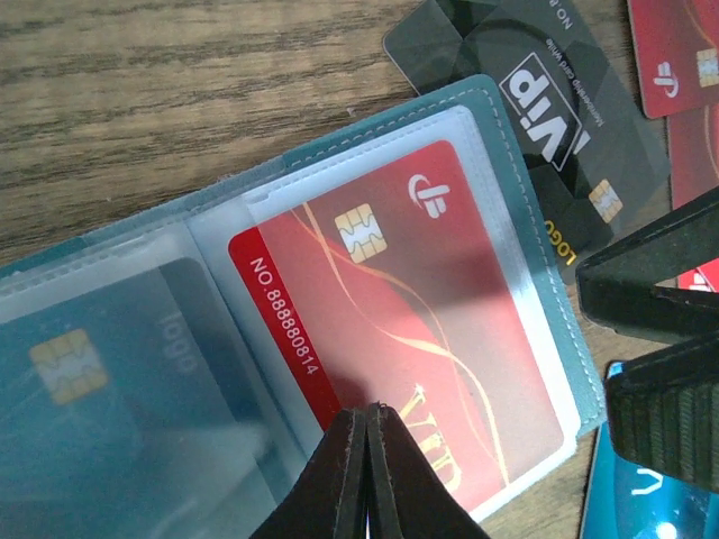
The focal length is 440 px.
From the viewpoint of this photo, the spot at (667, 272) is 89 mm away.
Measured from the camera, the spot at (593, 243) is 129 mm away.
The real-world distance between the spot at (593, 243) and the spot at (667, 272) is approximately 41 mm.
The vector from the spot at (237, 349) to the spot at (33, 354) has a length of 33 mm.
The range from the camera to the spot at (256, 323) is 89 mm.
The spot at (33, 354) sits 71 mm from the camera.
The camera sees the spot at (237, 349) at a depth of 87 mm.
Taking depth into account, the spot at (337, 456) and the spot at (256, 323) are 32 mm apart.
